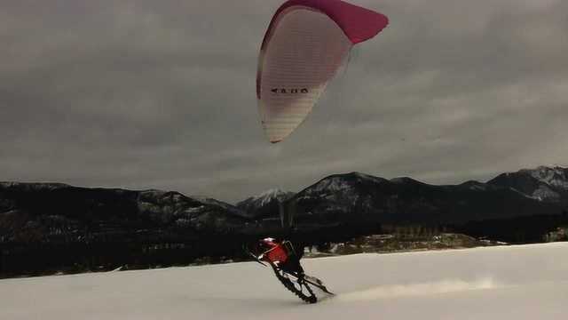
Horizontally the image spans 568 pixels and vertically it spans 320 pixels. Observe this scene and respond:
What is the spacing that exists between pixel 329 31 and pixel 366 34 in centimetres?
162

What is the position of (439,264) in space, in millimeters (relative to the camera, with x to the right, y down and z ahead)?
(15626, 10462, 62250)

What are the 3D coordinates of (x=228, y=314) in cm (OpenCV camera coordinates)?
(-212, 589, 2372)

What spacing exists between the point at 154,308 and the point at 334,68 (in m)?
13.7

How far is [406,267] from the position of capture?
59344 millimetres

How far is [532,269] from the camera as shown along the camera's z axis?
4316 cm

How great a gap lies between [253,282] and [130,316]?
23703mm

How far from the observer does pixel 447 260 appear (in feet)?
244

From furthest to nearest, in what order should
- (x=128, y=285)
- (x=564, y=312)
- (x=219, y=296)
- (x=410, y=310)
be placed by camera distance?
(x=128, y=285) → (x=219, y=296) → (x=410, y=310) → (x=564, y=312)

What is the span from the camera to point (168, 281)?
6141 cm

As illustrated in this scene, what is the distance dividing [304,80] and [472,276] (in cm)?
2289

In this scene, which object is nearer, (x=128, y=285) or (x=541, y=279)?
(x=541, y=279)

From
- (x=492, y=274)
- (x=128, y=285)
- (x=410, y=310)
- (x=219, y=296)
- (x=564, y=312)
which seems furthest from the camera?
(x=128, y=285)

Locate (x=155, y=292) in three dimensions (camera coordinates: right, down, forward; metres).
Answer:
(-8.69, 8.99, 42.06)

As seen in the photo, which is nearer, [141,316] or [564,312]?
[564,312]

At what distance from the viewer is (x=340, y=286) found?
117 feet

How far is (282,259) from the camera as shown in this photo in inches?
817

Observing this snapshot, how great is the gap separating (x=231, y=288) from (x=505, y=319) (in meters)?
26.2

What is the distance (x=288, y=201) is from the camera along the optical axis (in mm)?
20516

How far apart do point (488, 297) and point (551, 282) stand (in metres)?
8.58

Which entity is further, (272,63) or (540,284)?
(540,284)

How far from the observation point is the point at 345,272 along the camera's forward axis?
5444 cm

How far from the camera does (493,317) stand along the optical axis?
17.9 metres
